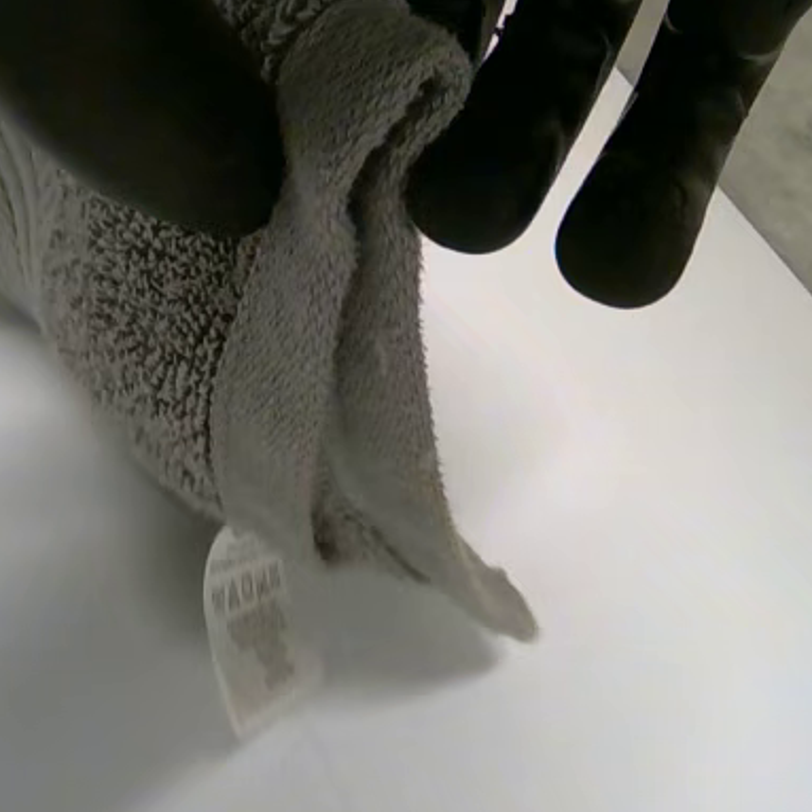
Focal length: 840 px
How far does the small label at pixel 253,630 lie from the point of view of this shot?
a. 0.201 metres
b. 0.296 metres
a
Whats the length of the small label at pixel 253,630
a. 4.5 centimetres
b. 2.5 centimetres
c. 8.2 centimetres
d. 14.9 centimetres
a
